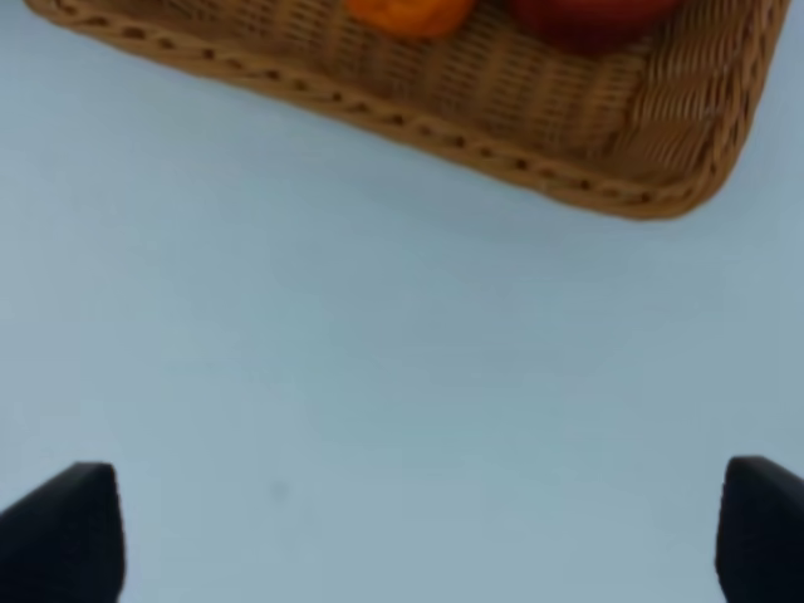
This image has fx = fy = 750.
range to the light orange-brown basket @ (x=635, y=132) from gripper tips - 26.5 centimetres
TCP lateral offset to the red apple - right by 7.1 centimetres
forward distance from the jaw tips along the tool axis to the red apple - 24.1 centimetres
